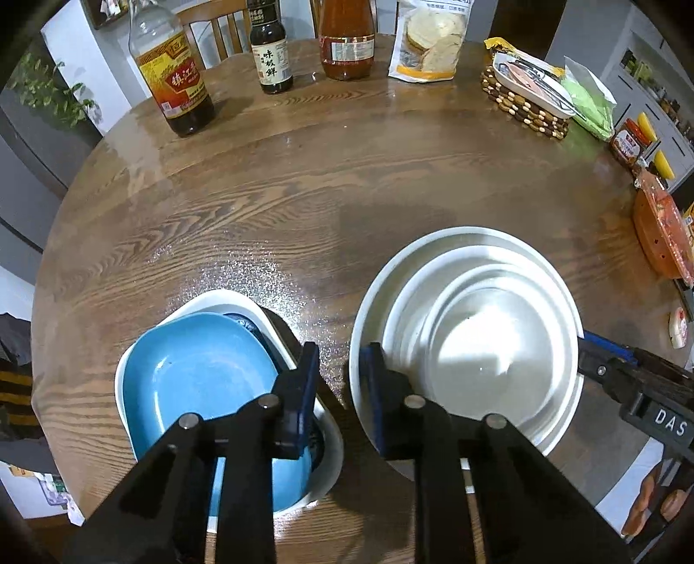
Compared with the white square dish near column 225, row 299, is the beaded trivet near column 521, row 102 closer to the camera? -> no
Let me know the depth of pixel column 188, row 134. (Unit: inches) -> 9.8 inches
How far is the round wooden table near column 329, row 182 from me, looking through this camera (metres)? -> 0.213 metres
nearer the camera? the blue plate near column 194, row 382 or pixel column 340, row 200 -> the blue plate near column 194, row 382
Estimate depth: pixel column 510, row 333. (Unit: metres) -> 0.130 metres
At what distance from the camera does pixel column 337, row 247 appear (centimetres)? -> 19.2 centimetres
